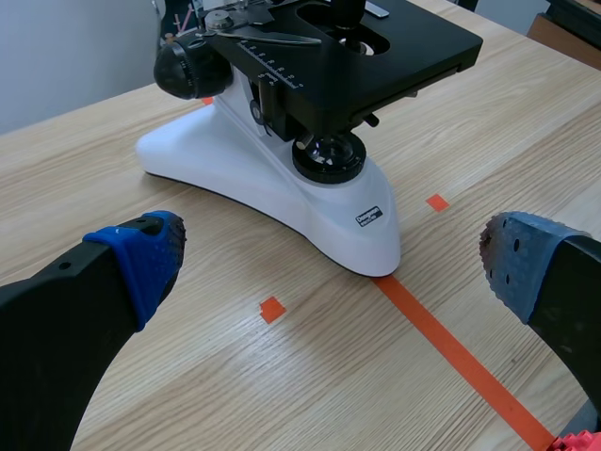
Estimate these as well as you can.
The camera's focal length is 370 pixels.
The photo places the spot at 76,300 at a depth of 0.073 metres.
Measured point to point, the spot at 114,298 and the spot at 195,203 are 0.317 metres apart.
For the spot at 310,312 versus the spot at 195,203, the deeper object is the spot at 195,203.
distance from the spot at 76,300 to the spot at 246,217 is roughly 0.310 metres
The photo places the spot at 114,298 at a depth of 0.085 metres.
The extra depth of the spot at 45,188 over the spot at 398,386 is 0.121 metres.
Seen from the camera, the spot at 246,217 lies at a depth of 0.382 metres.
